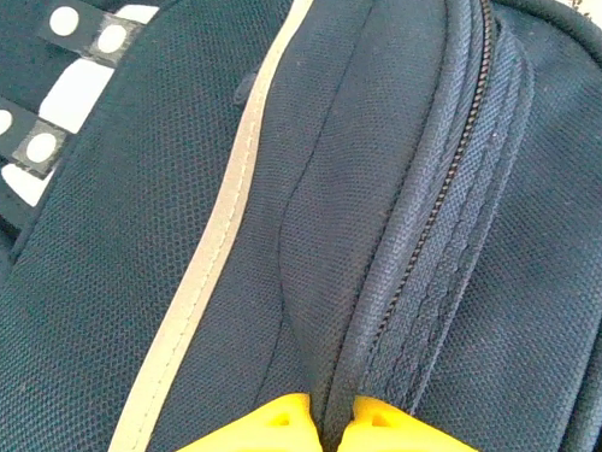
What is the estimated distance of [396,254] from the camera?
0.082 meters

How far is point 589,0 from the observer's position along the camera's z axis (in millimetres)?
555

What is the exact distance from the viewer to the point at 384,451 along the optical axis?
0.225 feet

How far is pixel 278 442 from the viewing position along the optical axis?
0.232ft

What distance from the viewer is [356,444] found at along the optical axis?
0.069 m

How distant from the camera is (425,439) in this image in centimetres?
7.1

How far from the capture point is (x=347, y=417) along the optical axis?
7.9 cm
